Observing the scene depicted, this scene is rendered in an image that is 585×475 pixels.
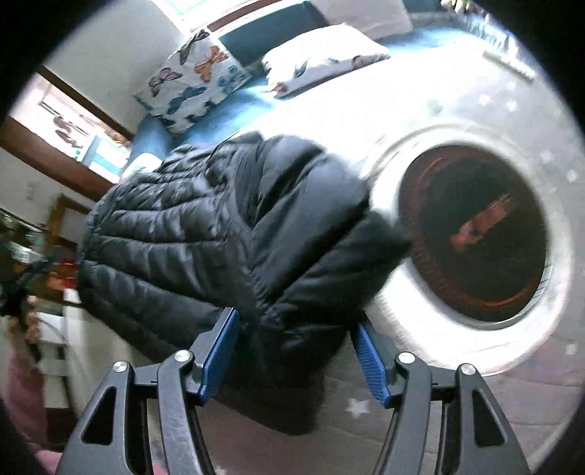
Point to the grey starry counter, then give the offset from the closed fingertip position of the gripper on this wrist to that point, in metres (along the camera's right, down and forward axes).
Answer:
(356,433), offset (0.065, 0.151, 0.041)

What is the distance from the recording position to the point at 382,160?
0.249 m

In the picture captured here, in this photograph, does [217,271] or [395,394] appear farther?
[217,271]

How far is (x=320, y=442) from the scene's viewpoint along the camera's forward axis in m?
0.178

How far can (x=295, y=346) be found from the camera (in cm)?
11.3

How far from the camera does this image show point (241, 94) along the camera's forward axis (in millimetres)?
1133

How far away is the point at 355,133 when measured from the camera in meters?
0.292

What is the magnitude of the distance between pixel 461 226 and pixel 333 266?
0.611 ft

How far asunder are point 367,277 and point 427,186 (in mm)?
188

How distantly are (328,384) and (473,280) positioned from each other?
0.185m

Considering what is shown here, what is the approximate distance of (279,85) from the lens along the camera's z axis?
0.932 metres

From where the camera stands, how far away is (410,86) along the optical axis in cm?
29.3

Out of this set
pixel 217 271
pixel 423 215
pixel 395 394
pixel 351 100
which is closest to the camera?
pixel 395 394

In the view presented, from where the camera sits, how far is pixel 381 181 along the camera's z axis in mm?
244

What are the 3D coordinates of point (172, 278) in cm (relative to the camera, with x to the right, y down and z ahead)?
(-9.5, 2.1, 16.0)

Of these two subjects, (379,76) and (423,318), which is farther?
(379,76)

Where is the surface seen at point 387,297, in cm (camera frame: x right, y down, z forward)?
(9.5, 4.5, 21.1)

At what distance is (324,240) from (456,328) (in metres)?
0.180
